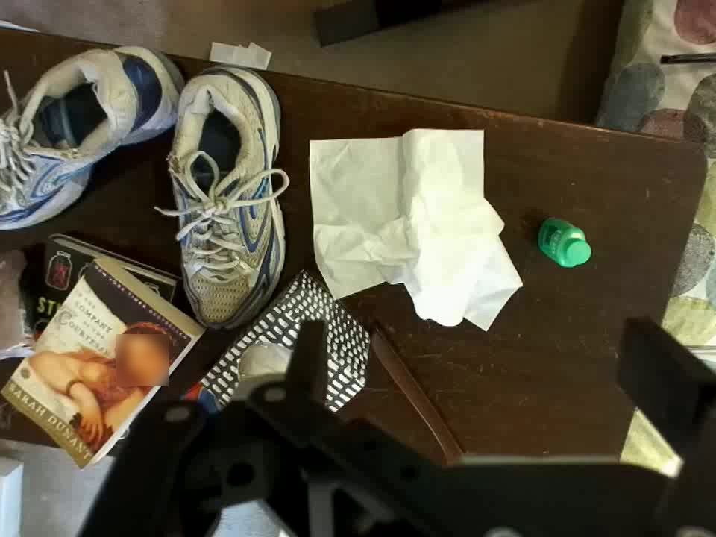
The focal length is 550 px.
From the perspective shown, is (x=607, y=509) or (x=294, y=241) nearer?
(x=607, y=509)

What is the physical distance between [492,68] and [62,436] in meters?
1.087

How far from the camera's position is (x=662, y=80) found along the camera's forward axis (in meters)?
0.954

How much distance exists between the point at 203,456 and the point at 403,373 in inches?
21.41

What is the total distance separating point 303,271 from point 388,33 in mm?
818

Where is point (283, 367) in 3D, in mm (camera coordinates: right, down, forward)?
(-72, 95, 528)

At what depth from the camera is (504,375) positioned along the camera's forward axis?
0.632m

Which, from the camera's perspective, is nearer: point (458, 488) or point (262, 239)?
point (458, 488)

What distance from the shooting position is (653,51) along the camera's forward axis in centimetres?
97.6

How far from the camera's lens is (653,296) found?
59.7 cm

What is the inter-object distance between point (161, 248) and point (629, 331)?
55.5 centimetres

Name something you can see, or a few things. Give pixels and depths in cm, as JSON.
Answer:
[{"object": "black-and-white patterned box", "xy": [348, 343], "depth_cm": 54.6}, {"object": "brown strip", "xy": [418, 398], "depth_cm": 64.1}, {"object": "crumpled white cloth", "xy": [407, 215], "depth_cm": 56.2}, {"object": "dark table", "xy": [549, 365], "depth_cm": 62.6}, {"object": "small green bottle", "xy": [563, 242], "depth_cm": 50.8}]

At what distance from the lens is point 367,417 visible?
65.7cm

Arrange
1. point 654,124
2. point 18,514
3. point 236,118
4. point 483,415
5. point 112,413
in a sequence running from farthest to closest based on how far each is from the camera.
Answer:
1. point 18,514
2. point 654,124
3. point 483,415
4. point 112,413
5. point 236,118

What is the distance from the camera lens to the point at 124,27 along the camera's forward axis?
124.6 cm

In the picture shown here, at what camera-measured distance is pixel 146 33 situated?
49.10 inches

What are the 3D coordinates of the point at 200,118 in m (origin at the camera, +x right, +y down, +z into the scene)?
(-0.148, -0.141, 0.520)

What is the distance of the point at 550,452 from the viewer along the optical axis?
65.3 cm
